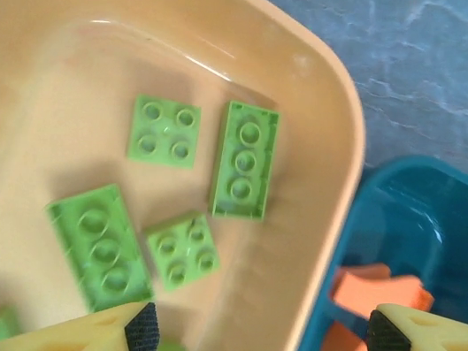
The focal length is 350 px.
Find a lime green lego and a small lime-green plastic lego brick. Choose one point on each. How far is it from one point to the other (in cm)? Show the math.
Lime green lego: at (90, 221), depth ≈ 16.7 cm
Small lime-green plastic lego brick: at (165, 130), depth ≈ 17.0 cm
Difference in the image plane ≈ 5.7 cm
Depth difference = 17.0 - 16.7 = 0.3 cm
Distance = sqrt(difference in the image plane^2 + depth difference^2) = sqrt(5.7^2 + 0.3^2) = 5.7 cm
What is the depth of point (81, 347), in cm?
6.8
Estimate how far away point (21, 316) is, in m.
0.170
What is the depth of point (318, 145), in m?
0.172
